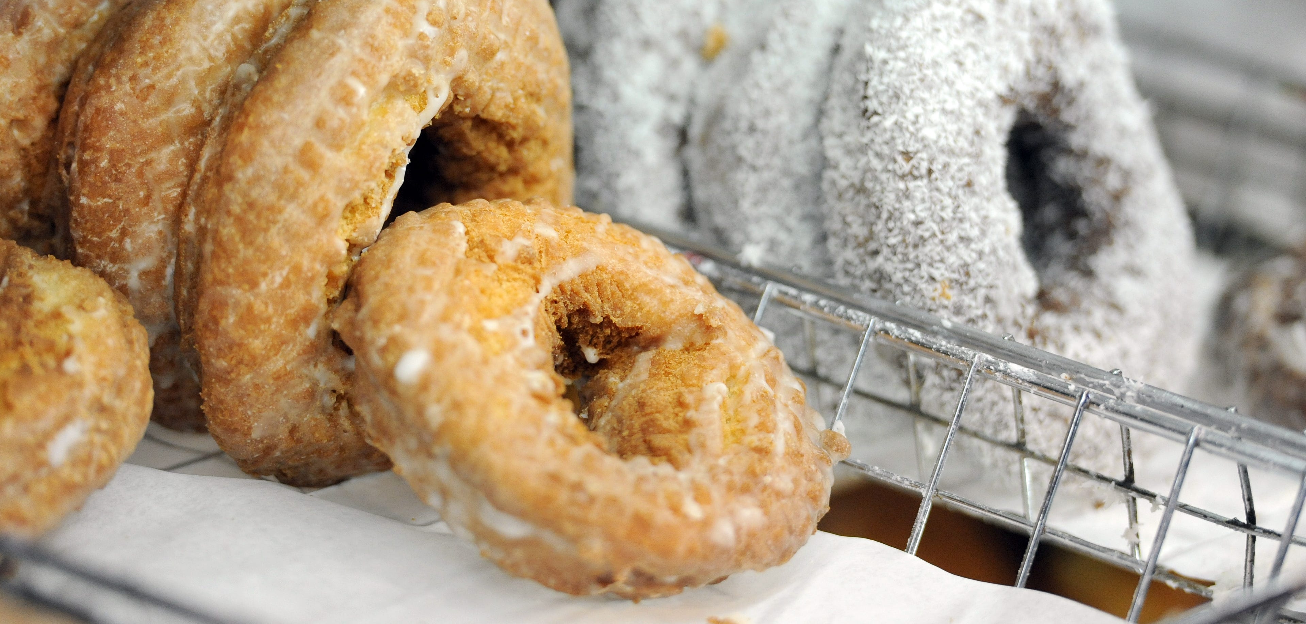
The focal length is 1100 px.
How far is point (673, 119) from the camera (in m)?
0.269
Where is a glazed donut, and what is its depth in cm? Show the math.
Location: (643, 403)
Opposite edges: (357, 270), (811, 533)
Span in the image = sqrt((811 - 357)^2 + (533 - 270)^2) = 525 px
Physical span ≈ 8.3 cm
Distance = focal length * physical span / span in the image = 1100 * 8.3 / 525 = 17.4 cm
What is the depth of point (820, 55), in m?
0.254
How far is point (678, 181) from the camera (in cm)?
27.5
